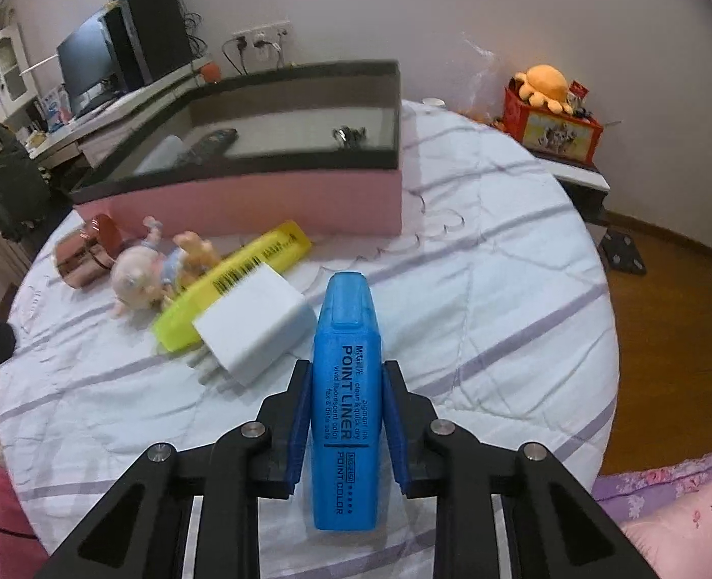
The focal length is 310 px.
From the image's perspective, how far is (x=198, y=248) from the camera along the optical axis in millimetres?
159

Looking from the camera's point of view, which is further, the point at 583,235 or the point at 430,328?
the point at 583,235

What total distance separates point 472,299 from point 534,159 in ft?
0.595

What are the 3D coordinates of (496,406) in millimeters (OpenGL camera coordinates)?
(61, -50, -119)

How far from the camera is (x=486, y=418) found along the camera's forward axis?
0.385 feet

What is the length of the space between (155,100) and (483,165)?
1.040 metres

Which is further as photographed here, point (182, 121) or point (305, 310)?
point (182, 121)

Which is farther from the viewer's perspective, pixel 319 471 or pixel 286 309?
pixel 286 309

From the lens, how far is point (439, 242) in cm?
18.0

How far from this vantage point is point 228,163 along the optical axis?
0.159 metres

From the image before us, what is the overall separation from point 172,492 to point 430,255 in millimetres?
163

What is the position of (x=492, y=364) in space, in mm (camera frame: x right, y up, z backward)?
(63, -34, -132)

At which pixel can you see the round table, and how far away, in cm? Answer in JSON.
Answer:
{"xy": [503, 300], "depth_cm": 15.2}

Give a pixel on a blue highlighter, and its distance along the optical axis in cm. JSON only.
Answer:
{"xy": [345, 402], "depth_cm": 10.3}

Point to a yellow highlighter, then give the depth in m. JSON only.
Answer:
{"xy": [234, 280], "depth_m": 0.159}

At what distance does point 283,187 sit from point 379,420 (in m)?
0.132

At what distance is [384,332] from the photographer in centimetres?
14.8

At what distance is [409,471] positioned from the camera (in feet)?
0.218

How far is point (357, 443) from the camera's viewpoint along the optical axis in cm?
9.7

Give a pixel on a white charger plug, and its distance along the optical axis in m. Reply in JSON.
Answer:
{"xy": [254, 331], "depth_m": 0.132}

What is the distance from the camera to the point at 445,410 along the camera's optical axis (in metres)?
0.122
